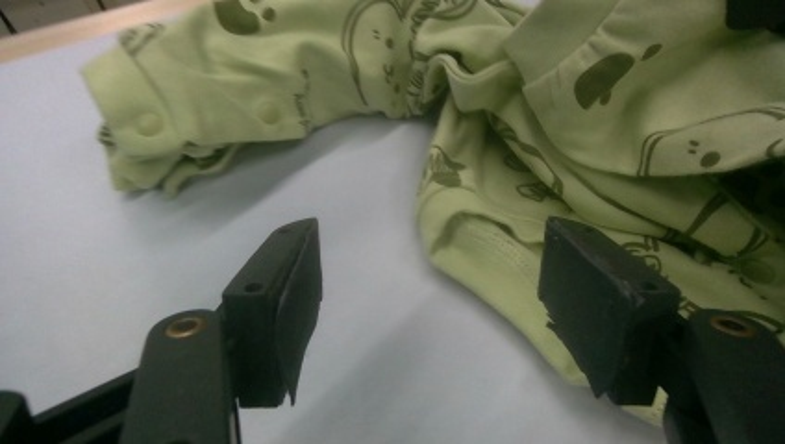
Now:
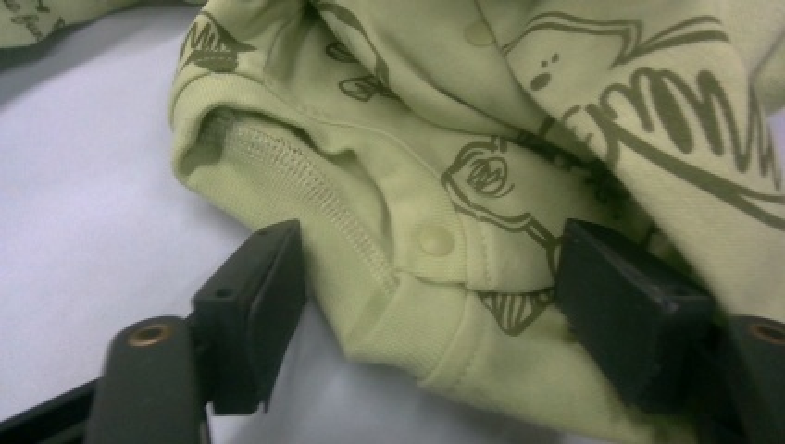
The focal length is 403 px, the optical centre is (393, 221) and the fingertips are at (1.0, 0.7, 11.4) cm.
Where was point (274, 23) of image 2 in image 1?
[469, 143]
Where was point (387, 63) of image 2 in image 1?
[563, 181]
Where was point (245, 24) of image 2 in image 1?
[456, 150]
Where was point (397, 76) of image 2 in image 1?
[569, 190]
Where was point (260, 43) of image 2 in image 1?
[465, 161]
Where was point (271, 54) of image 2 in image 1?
[474, 169]
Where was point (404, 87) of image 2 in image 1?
[574, 197]
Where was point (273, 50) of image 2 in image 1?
[474, 166]
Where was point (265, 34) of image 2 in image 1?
[465, 152]
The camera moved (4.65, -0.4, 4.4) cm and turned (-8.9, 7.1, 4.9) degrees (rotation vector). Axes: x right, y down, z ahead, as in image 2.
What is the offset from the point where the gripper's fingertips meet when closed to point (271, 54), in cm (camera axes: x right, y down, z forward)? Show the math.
In image 1: (474, 169)
Lens distortion: small
Without the rotation = (474, 169) rotated by (8.9, -7.1, -4.9) degrees = (417, 100)
Shift in x = 417 - 271 = 146 px
Pixels from centre = 417 - 393 = 24 px
Depth = (focal length * move right - pixels from centre * move ahead) / shift = (403 * 4.65 - 24 * 4.4) / 146 = (1873.95 - 105.6) / 146 = 1768.35 / 146 = 12.1 cm
Right of the camera = (x - centre x) * depth / focal length = (271 - 393) * 12.1 / 403 = -3.7 cm
Down from the camera = (y - centre y) * depth / focal length = (54 - 221) * 12.1 / 403 = -5.0 cm
From the fingertips = (right, down, depth) - fingertips = (-3.7, -5.0, 12.1) - (1.0, 0.7, 11.4) = (-4.7, -5.7, 0.7) cm
If I closed now, would that point be between the fingertips? no
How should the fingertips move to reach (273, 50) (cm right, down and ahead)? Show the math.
In image 1: (474, 166)
Lens distortion: small
Without the rotation = (474, 166) rotated by (8.9, -7.1, -4.9) degrees = (417, 97)
Shift in x = 417 - 273 = 144 px
Pixels from centre = 417 - 393 = 24 px
Depth = (focal length * move right - pixels from centre * move ahead) / shift = (403 * 4.65 - 24 * 4.4) / 144 = (1873.95 - 105.6) / 144 = 1768.35 / 144 = 12.3 cm
Right of the camera = (x - centre x) * depth / focal length = (273 - 393) * 12.3 / 403 = -3.7 cm
Down from the camera = (y - centre y) * depth / focal length = (50 - 221) * 12.3 / 403 = -5.2 cm
From the fingertips = (right, down, depth) - fingertips = (-3.7, -5.2, 12.3) - (1.0, 0.7, 11.4) = (-4.7, -5.9, 0.9) cm
If I closed now, would that point be between the fingertips? no
